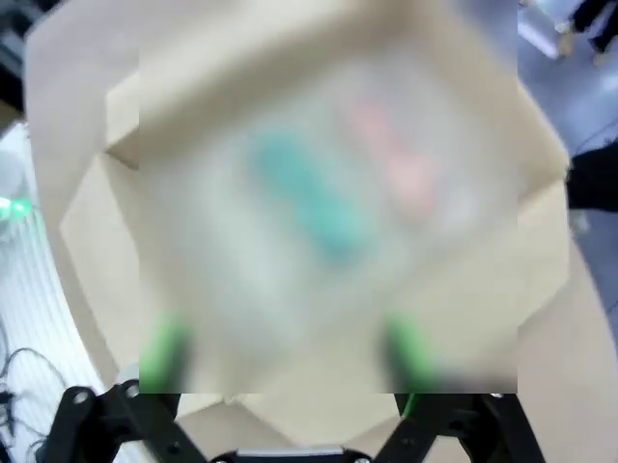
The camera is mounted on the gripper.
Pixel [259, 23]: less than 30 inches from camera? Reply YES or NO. YES
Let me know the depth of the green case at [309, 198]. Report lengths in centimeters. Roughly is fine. roughly 35 centimeters
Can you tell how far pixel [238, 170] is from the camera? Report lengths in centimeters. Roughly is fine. roughly 36 centimeters
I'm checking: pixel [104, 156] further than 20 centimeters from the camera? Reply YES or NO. YES
